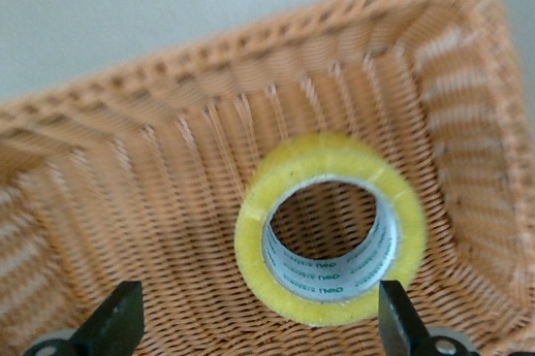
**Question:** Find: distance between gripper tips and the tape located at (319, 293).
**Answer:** 9.5 cm

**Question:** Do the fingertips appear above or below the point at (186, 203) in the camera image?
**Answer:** below

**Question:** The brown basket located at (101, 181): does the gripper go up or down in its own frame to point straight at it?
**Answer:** up

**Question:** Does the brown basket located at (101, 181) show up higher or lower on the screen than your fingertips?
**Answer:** higher

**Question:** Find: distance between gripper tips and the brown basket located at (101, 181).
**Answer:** 15.8 cm

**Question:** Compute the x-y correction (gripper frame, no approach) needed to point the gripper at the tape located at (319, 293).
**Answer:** 3.0 cm right / 4.1 cm down

